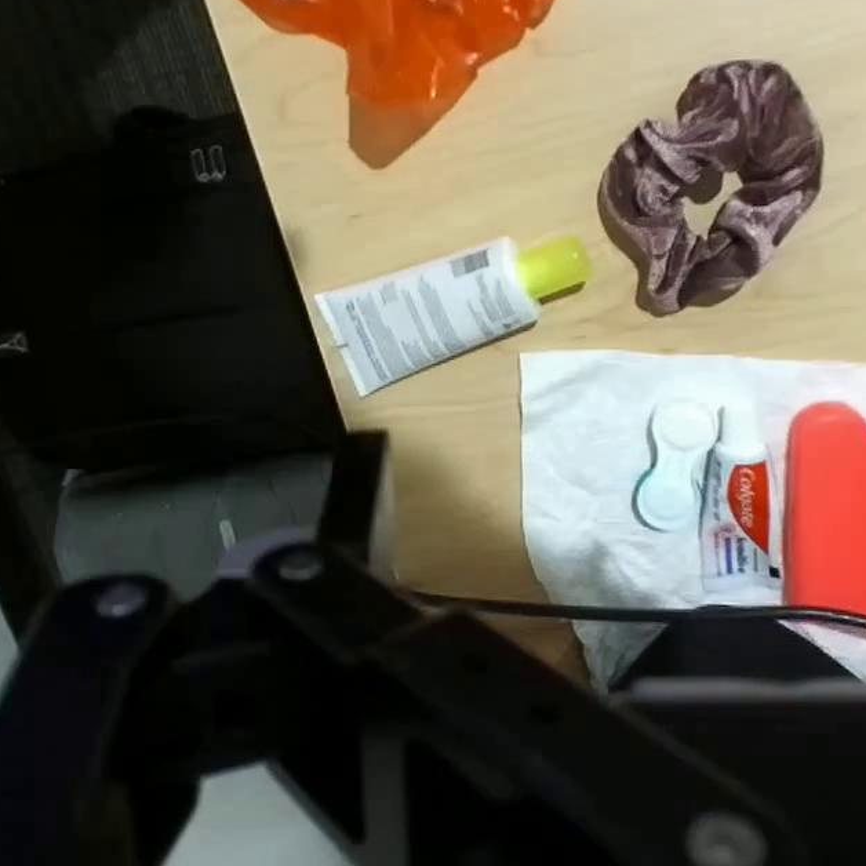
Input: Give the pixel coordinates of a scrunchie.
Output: (x=719, y=184)
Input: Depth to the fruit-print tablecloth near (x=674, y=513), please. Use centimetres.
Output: Fruit-print tablecloth not visible.
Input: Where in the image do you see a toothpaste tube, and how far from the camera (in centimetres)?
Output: (x=742, y=515), 48cm
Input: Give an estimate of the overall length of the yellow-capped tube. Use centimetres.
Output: 13
